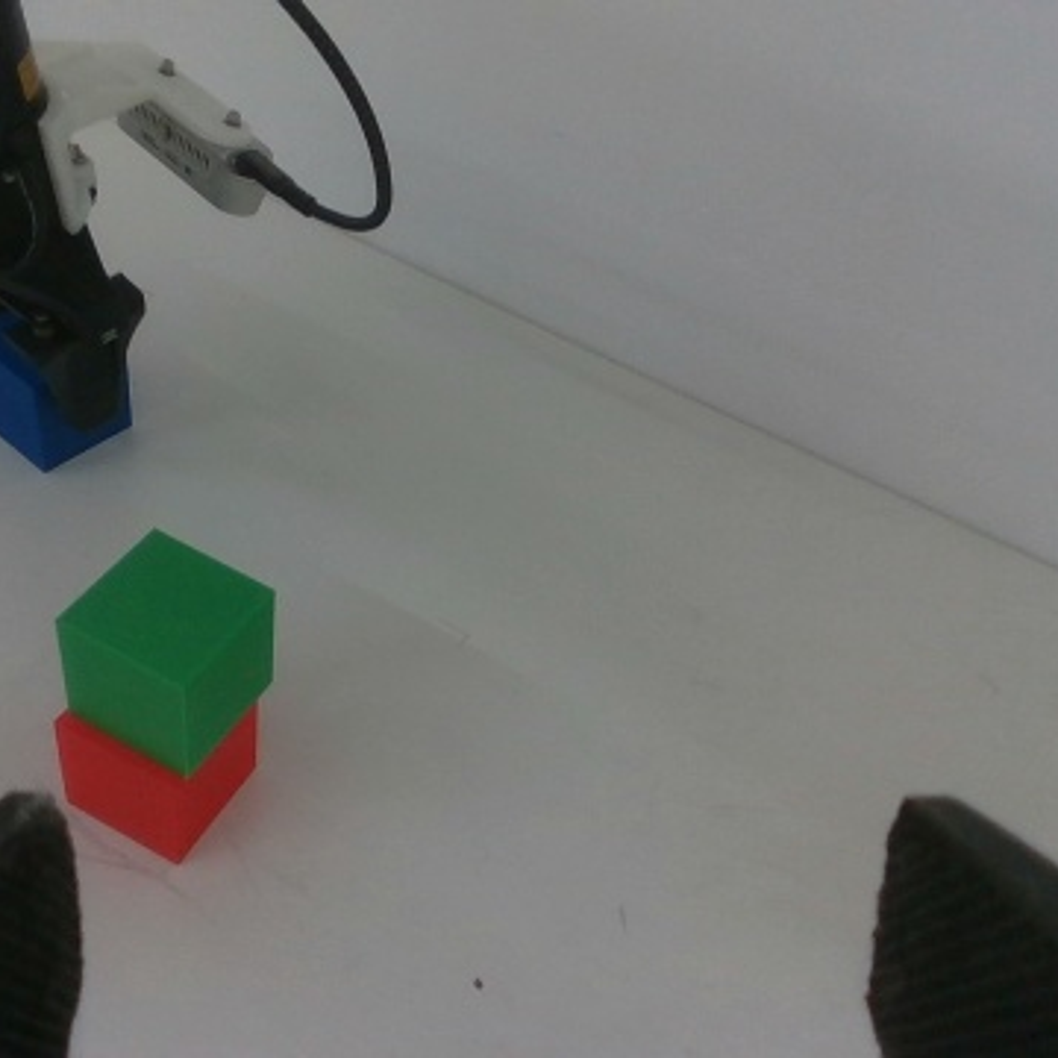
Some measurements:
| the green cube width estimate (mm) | 68 |
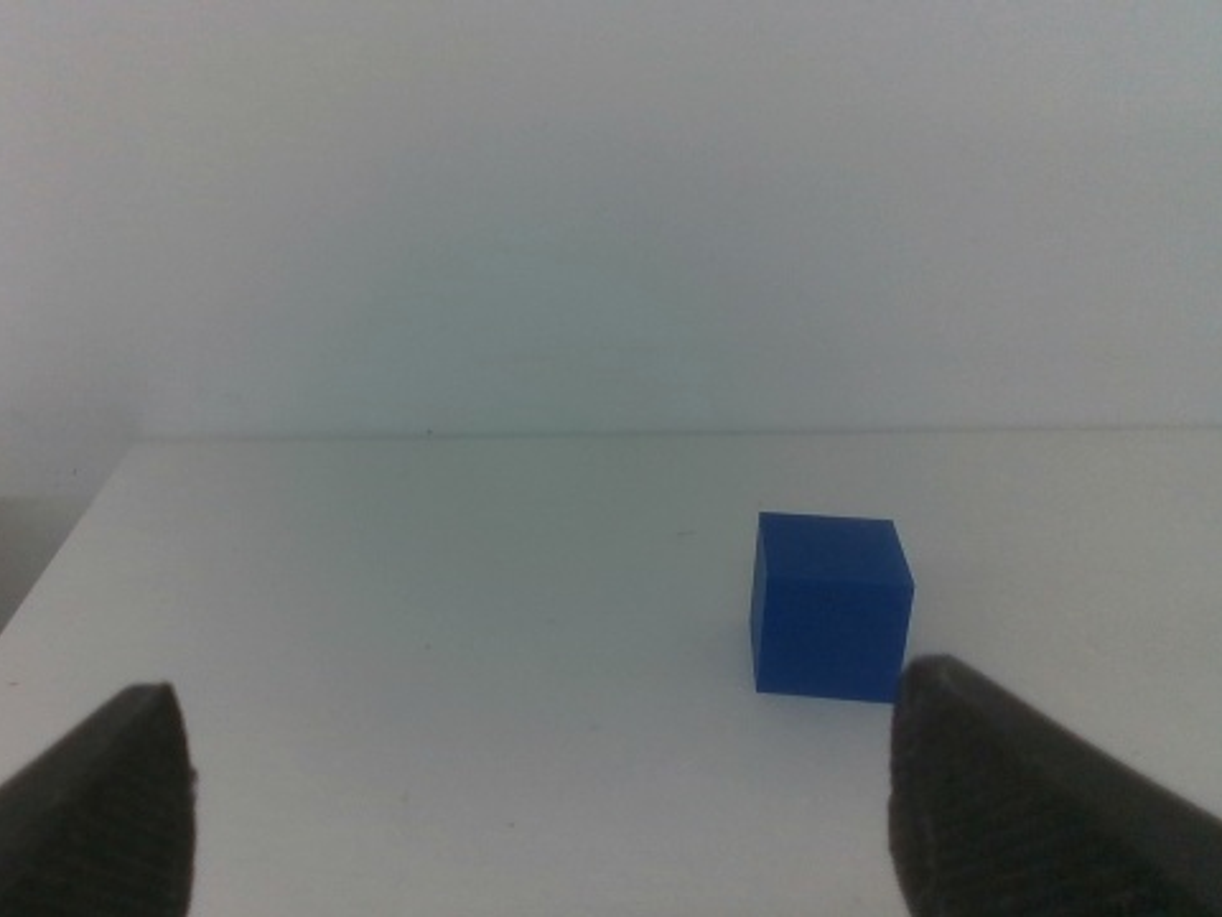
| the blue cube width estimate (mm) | 52 |
